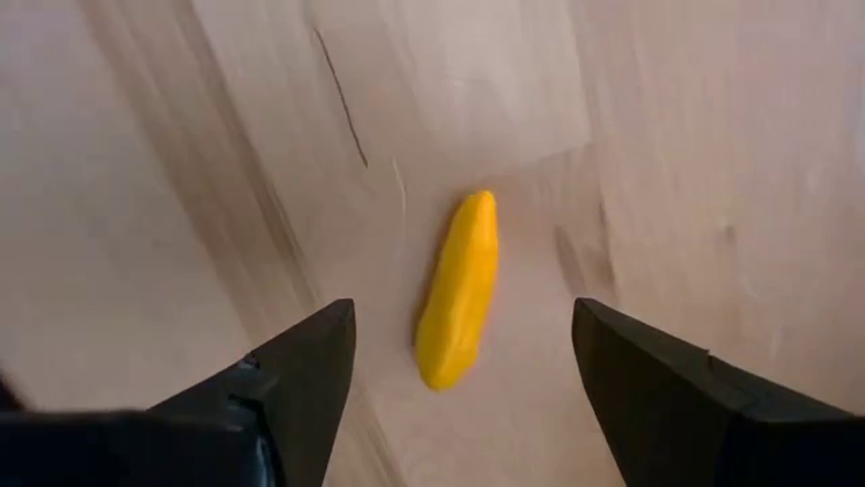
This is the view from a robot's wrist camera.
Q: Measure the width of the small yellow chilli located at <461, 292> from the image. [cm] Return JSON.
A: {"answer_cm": 1.8}
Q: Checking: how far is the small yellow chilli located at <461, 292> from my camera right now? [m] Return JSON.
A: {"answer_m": 0.134}
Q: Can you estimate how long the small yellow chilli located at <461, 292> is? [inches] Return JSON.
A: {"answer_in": 2.6}
